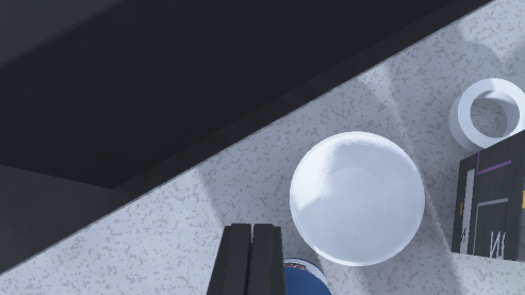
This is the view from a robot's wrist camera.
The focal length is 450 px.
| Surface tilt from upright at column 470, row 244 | 0 degrees |
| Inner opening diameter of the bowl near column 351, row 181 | 0.08 m |
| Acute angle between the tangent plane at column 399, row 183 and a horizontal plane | 47 degrees |
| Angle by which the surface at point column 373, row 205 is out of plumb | 90 degrees |
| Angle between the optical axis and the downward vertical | 12 degrees |
